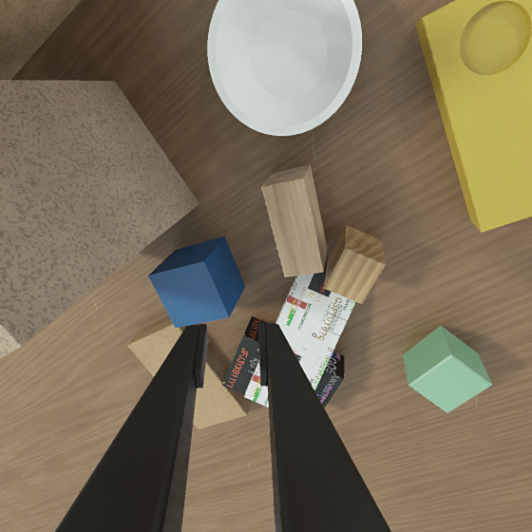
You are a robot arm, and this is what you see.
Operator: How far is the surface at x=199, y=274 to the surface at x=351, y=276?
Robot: 9.3 cm.
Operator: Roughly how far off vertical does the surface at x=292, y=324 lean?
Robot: 68°.
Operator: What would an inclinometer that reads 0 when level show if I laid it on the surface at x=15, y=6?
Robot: 75°.
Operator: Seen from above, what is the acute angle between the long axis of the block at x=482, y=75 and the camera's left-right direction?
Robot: 64°.
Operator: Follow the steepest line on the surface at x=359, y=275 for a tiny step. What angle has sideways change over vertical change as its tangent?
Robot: 90°.
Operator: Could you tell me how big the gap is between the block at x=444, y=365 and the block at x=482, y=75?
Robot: 7.8 cm.
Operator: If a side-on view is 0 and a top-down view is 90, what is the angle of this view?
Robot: 61°.
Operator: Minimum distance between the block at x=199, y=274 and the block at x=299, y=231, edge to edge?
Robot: 4.4 cm.
